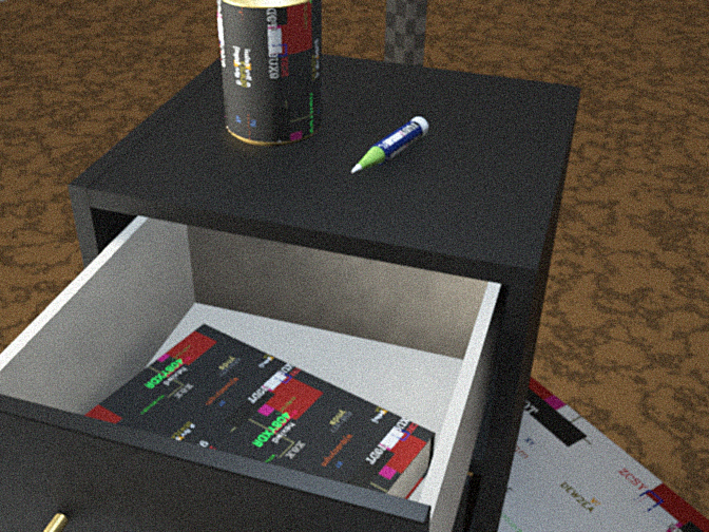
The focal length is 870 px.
the marker seen at <394, 144> observed depth = 62.1 cm
sensor-to-point <393, 88> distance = 73.3 cm
line length point <234, 98> to the marker seen at <394, 144> = 12.0 cm
